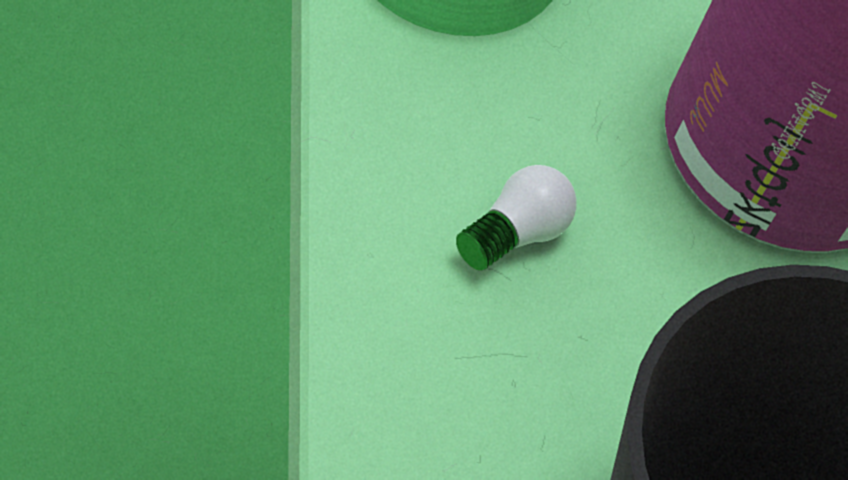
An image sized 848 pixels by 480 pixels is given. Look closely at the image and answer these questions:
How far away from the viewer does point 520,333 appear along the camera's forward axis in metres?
0.52

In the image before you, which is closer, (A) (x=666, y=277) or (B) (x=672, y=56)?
(A) (x=666, y=277)

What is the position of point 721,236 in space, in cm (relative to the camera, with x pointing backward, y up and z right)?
(-54.4, 0.1, 8.1)

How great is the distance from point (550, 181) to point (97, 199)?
39.61 inches

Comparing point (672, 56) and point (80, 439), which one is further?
point (80, 439)

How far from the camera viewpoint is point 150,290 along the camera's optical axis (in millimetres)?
1455

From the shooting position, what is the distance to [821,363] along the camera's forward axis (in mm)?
454

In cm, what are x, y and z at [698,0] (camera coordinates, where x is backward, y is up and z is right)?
(-58.4, 7.0, 8.1)

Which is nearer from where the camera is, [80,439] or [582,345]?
[582,345]

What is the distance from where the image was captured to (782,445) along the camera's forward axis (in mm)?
479

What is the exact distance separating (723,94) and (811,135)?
1.08 inches

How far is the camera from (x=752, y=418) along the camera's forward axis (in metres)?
0.47

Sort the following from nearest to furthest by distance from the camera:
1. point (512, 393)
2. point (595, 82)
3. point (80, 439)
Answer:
point (512, 393) < point (595, 82) < point (80, 439)

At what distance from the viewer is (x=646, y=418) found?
440 millimetres

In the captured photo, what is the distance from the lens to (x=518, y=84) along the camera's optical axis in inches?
21.96

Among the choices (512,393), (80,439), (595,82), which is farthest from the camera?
(80,439)

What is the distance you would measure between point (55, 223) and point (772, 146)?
102.8 centimetres

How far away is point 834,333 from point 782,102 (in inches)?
2.88

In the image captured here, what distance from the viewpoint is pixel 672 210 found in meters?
0.55

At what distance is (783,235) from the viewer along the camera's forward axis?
21.04 inches

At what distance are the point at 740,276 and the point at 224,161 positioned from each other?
1.12 meters

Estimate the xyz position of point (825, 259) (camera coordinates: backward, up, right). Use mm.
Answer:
(-545, -5, 110)

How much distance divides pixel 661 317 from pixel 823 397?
7.3 cm
